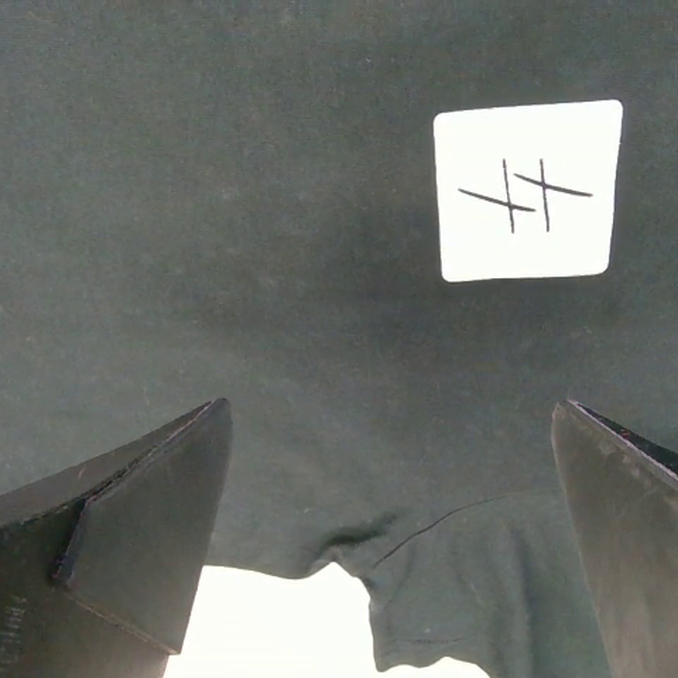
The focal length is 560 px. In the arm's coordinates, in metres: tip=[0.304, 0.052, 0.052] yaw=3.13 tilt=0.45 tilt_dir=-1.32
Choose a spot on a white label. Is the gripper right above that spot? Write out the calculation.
White label: pixel (528, 189)
Spot straight below the gripper: (407, 345)
Gap right in the picture ≈ 0.034 m
Gap up in the picture ≈ 0.052 m
Picture right, in the arm's axes = (cos(yaw), sin(yaw)) = (cos(3.13), sin(3.13)) = (-1.000, 0.012)
Picture up, in the arm's axes = (-sin(yaw), cos(yaw)) = (-0.012, -1.000)
Move = gap right · picture right + gap up · picture up = 0.034 · (-1.000, 0.012) + 0.052 · (-0.012, -1.000) = (-0.035, -0.052) m
Goal = tip + move = (0.304, 0.052) + (-0.035, -0.052) = (0.269, 0.000) m
Distance to move = √((-0.035)² + (-0.052)²) = 0.063 m
Lined up (within 0.02 m)? 0.063 ≥ 0.02, so no
